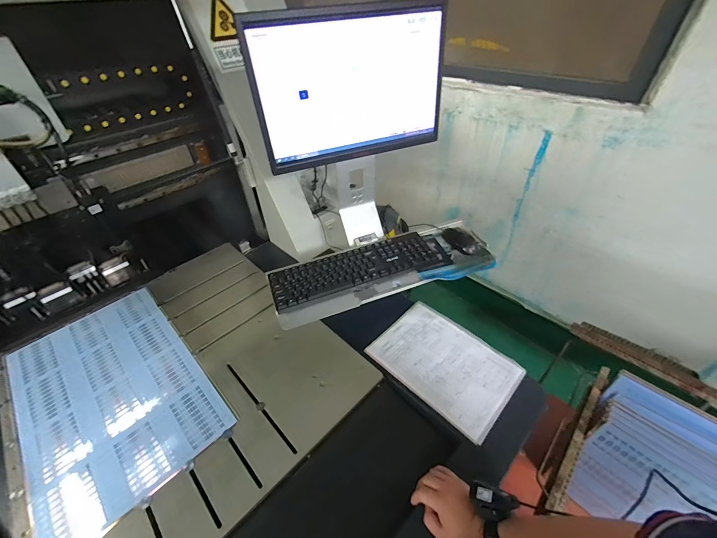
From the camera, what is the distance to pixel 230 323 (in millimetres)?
850

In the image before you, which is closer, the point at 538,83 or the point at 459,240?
the point at 459,240

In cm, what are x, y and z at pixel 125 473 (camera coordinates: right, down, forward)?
(-43.9, 38.5, 58.9)

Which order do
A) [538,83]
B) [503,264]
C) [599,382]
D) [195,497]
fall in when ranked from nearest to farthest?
[195,497] < [599,382] < [538,83] < [503,264]

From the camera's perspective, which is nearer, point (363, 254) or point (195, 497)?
point (195, 497)

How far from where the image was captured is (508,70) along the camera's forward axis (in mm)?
1266

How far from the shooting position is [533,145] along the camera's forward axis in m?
1.260

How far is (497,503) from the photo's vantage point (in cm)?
47.0

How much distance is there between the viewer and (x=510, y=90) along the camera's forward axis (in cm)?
126.7

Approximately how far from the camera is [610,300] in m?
1.337

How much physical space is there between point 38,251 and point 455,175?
1590mm

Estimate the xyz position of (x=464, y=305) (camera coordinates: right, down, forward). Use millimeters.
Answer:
(649, 222, 1920)

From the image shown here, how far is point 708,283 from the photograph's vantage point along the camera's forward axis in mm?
1048

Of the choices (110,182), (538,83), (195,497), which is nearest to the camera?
(195,497)

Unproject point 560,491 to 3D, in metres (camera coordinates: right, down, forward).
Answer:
(0.377, 0.415, 0.584)

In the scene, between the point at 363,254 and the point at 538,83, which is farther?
the point at 538,83

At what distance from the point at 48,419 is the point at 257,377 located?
0.439m

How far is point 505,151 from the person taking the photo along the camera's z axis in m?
1.358

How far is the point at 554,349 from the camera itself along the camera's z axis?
1643 millimetres

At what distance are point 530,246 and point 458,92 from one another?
78.7 cm

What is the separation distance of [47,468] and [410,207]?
5.829ft

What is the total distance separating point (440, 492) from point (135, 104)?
1293 millimetres

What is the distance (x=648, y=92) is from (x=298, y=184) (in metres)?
1.148
